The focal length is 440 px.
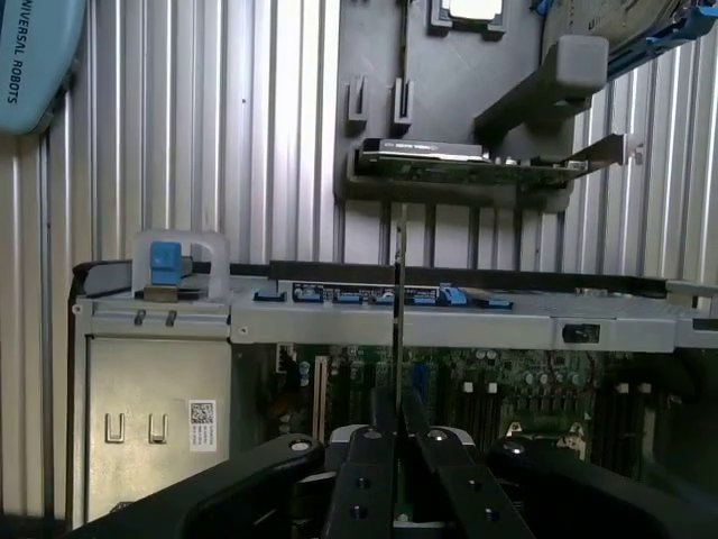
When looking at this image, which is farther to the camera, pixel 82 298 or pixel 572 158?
pixel 572 158

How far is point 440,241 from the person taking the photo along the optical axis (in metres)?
0.39

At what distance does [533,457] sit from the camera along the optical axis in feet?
0.32

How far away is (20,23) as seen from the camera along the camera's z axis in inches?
12.18

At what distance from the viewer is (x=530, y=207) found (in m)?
0.39

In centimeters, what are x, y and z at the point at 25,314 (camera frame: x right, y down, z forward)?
(-27.2, 3.3, 35.7)

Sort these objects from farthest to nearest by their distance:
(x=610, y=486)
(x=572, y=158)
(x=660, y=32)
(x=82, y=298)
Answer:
(x=572, y=158), (x=660, y=32), (x=82, y=298), (x=610, y=486)

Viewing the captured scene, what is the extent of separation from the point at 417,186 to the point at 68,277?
298 mm

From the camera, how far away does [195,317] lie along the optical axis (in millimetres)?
206

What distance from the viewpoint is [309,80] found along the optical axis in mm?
367

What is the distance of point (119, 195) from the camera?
35.8 cm

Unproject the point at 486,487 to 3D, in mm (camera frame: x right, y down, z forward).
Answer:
(24, 40, 82)

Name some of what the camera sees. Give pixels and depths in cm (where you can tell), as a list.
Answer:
- grey plastic fixture (449,185)
- open grey metal computer case (449,326): 21.4 cm
- ram (401,326)
- green motherboard (494,387): 36.8 cm
- ribbed silver worktable (226,135): 36.3 cm
- metal bracket (607,153): 28.0 cm

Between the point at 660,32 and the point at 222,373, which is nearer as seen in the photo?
the point at 222,373

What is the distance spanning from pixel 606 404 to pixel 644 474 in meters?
0.07

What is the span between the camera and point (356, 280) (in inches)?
14.36

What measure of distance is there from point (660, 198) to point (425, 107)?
0.23m

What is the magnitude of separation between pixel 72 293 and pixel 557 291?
0.35 metres
